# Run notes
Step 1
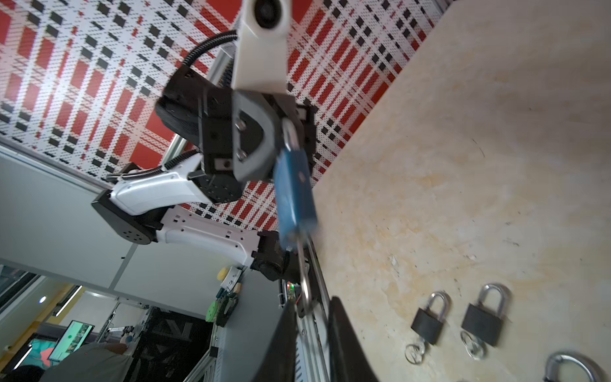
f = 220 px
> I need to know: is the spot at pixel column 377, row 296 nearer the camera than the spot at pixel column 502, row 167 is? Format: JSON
{"answer": false}
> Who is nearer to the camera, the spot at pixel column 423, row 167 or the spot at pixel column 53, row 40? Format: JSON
{"answer": "spot at pixel column 423, row 167"}
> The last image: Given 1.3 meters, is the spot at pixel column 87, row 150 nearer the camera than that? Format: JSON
{"answer": true}
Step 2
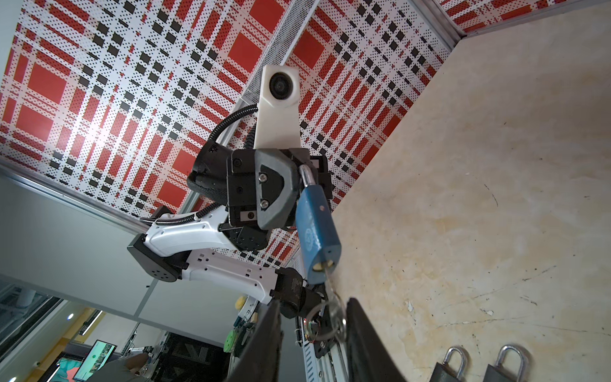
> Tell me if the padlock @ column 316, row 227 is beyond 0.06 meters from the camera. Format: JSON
{"answer": true}
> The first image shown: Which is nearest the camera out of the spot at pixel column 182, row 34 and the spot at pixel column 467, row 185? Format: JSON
{"answer": "spot at pixel column 467, row 185"}
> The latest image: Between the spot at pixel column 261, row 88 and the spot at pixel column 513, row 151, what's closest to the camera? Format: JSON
{"answer": "spot at pixel column 261, row 88"}
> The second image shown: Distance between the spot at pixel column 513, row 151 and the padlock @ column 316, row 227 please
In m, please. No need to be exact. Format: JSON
{"answer_m": 0.42}
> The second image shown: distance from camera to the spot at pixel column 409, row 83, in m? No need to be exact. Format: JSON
{"answer_m": 0.71}
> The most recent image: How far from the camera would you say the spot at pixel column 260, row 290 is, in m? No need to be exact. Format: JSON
{"answer_m": 0.49}
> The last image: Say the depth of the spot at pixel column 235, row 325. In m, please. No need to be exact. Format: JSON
{"answer_m": 0.93}
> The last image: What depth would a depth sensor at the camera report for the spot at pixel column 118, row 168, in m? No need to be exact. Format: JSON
{"answer_m": 0.69}
